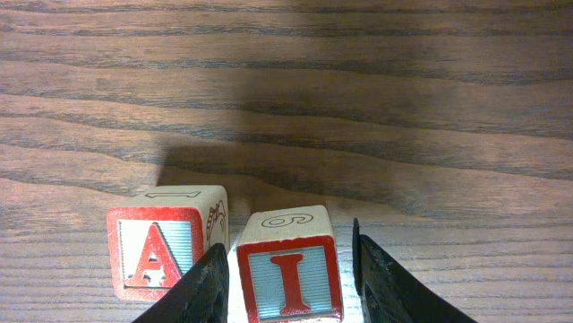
(1) how far left right up down to get on the red-edged block seen at (287, 247)
[meters]
Solution: right: 0.001, up: 0.013
